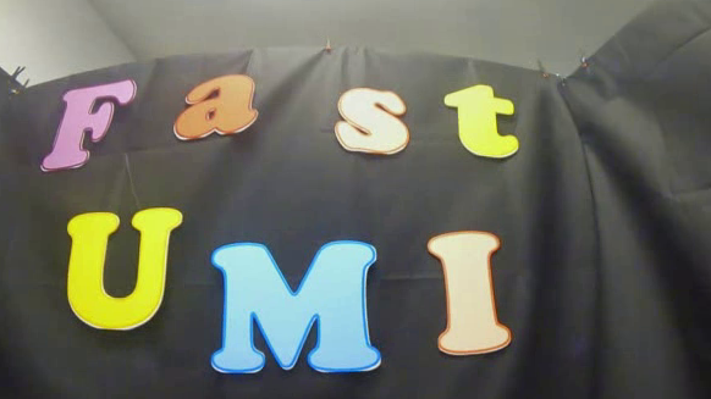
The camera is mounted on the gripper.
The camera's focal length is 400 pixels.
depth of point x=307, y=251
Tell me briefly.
About 0.793 meters.

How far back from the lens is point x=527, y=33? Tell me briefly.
Approximately 2.001 meters.

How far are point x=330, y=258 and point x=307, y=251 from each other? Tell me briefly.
Around 0.049 meters.

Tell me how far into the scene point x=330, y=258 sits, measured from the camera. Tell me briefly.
Close to 0.791 meters.

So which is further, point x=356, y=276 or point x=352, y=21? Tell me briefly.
Farther: point x=352, y=21

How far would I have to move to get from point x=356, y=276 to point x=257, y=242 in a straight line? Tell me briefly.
Looks like 0.217 meters.

